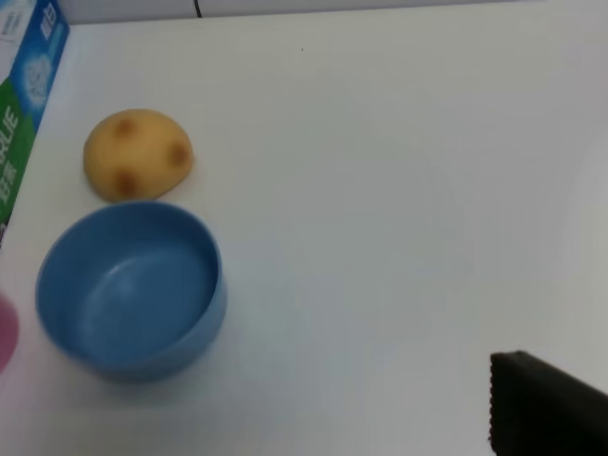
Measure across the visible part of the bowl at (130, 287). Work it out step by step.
Actual span ≈ 11.7 cm
Opposite edges: (121, 205), (140, 380)
Apparent span = sqrt((140 - 121)^2 + (380 - 205)^2) = 176 px
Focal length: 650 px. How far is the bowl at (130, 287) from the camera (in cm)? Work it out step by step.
Depth = focal length * actual span / apparent span = 650 * 11.7 / 176 = 43.2 cm
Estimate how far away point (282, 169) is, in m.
0.50
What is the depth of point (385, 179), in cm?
49.7
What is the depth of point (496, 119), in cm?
51.9
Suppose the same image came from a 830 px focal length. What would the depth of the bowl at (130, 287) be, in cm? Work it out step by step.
Depth = focal length * actual span / apparent span = 830 * 11.7 / 176 = 55.2 cm
